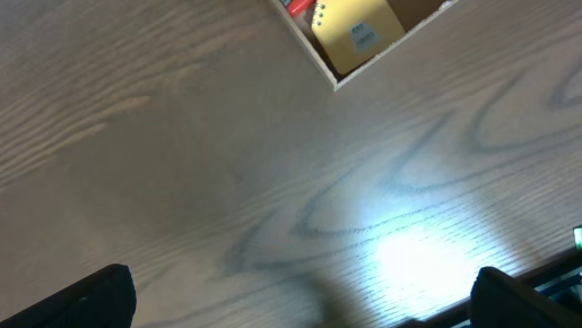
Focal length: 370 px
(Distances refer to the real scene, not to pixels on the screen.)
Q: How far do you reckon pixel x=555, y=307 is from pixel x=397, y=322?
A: 396 mm
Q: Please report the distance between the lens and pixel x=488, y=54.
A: 375 mm
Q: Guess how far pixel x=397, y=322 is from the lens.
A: 426 mm
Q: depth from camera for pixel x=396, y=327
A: 427 mm
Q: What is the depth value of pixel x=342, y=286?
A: 427 mm
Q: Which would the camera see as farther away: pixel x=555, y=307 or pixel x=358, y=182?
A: pixel x=358, y=182
